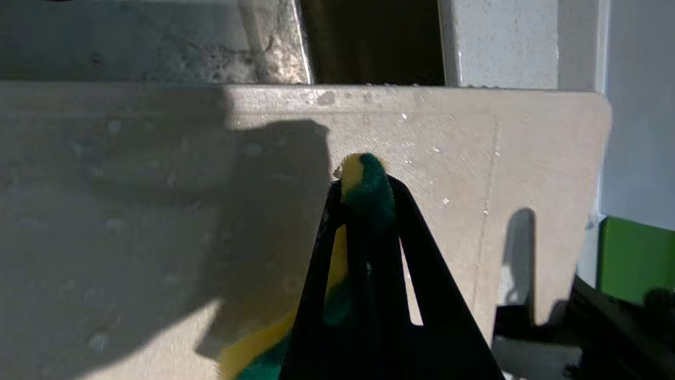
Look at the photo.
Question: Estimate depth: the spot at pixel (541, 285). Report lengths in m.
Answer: Roughly 0.213m.

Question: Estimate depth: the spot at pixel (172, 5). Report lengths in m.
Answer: Roughly 0.475m.

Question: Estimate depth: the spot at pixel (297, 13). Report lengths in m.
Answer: Roughly 0.558m.

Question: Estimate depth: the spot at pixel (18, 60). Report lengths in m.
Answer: Roughly 0.398m.

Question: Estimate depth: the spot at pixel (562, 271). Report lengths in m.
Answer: Roughly 0.213m.

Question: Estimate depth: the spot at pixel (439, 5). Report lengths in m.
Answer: Roughly 0.414m.

